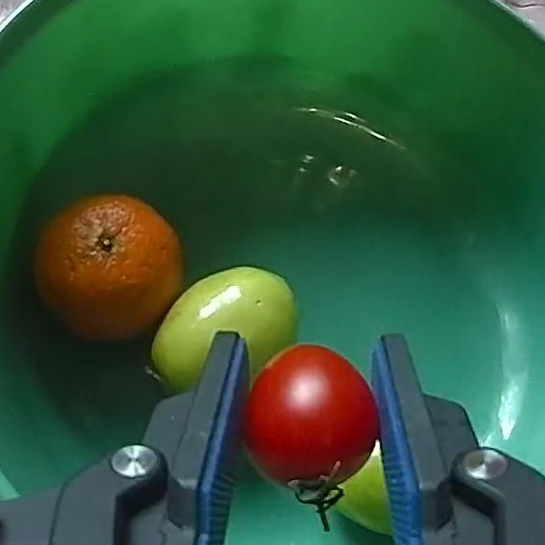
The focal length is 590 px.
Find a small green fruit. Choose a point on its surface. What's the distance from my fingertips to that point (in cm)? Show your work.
Where the fingertips would meet: at (316, 359), depth ≈ 13.1 cm
Small green fruit: at (243, 298), depth ≈ 15.6 cm
Ahead = object depth − fingertip depth = 15.6 − 13.1 = 2.5 cm
Right of the fingertips ≈ -2.0 cm
Down from the fingertips ≈ -1.0 cm
Distance = √(ahead² + right² + down²) = √(2.5² + (-2.0)² + (-1.0)²) = 3.4 cm
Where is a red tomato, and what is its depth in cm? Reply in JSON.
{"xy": [312, 414], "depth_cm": 9.7}
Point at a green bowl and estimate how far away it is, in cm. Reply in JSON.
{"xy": [338, 117], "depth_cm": 23.0}
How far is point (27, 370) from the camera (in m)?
0.137
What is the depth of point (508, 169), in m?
0.214
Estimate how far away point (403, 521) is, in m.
0.074
